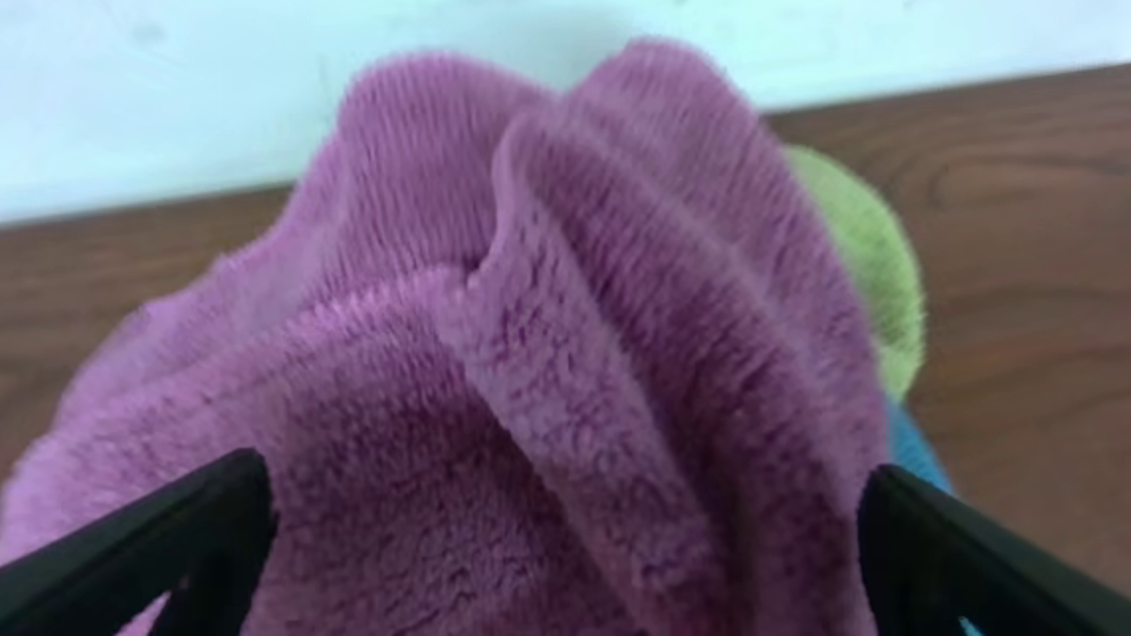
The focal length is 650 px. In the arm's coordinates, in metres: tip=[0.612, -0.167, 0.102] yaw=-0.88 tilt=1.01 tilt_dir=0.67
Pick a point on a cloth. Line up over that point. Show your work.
Cloth: pixel (525, 347)
Going straight down, the gripper lands at: (560, 518)
Gap right in the image ≈ -0.006 m
Gap up in the image ≈ 0.021 m
Image right, in the arm's axes = (cos(yaw), sin(yaw)) = (cos(-0.88), sin(-0.88)) = (0.637, -0.771)
Image up, in the arm's axes = (-sin(yaw), cos(yaw)) = (0.771, 0.637)
Move = gap right · image right + gap up · image up = -0.006 · (0.637, -0.771) + 0.021 · (0.771, 0.637) = (0.012, 0.018) m
New position = tip + move = (0.612, -0.167) + (0.012, 0.018) = (0.624, -0.149) m
Length of the move = √(0.012² + 0.018²) = 0.022 m
Lined up already (within 0.02 m)? 0.022 ≥ 0.02, so no
